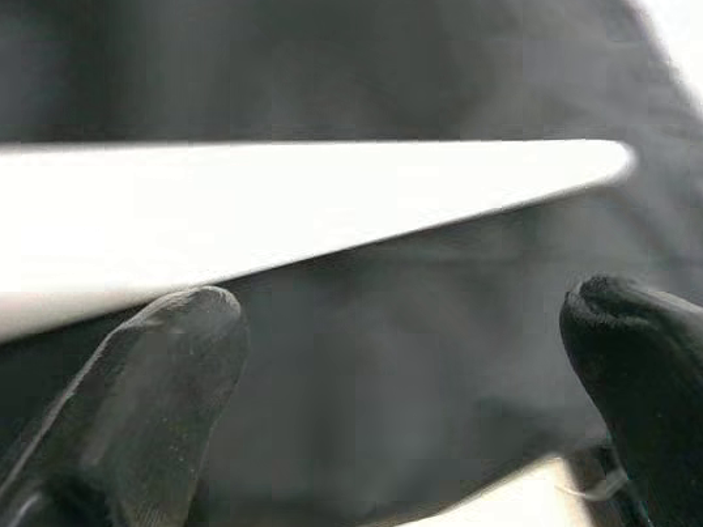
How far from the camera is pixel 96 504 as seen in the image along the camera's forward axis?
5.8 cm

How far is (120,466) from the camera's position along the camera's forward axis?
0.060 m

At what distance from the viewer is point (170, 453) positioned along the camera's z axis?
73 mm

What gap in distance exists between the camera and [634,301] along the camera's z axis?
0.265 feet

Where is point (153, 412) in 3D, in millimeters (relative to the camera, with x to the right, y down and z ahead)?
(-25, 19, 67)

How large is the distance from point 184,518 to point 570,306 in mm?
75

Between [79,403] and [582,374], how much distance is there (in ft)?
0.259

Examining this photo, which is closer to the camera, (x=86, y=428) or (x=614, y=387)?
(x=86, y=428)

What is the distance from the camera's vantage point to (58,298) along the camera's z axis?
0.099 metres

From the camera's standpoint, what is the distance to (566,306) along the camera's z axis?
10.0cm

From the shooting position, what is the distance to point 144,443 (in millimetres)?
65

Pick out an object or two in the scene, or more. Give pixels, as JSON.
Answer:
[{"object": "leg", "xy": [263, 212]}]

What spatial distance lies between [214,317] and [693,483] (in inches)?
2.79

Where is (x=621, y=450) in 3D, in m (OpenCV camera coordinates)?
(0.042, 0.029, 0.082)

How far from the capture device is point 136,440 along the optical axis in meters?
0.063
